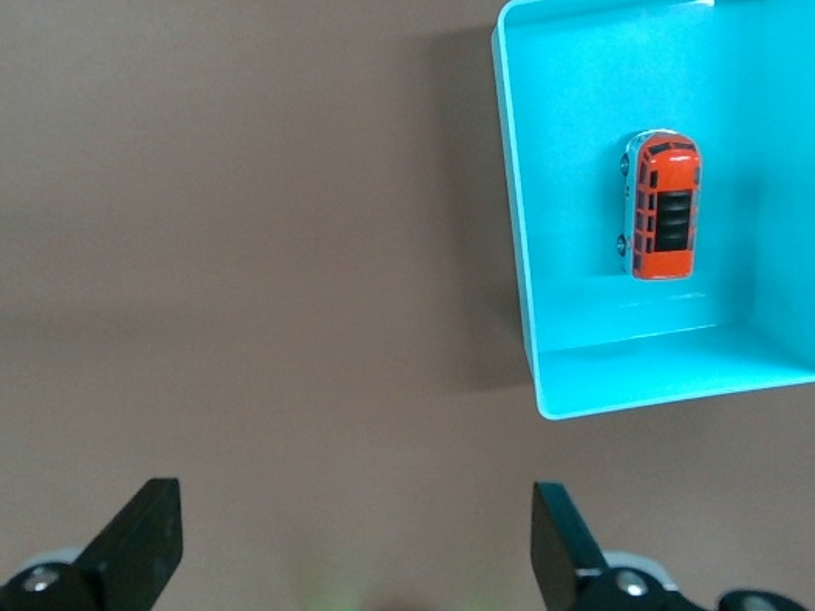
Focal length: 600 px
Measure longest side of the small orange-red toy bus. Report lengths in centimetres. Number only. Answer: 12.1
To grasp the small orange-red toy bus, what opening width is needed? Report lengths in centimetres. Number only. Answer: 5.5
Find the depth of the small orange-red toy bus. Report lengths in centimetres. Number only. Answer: 46.7
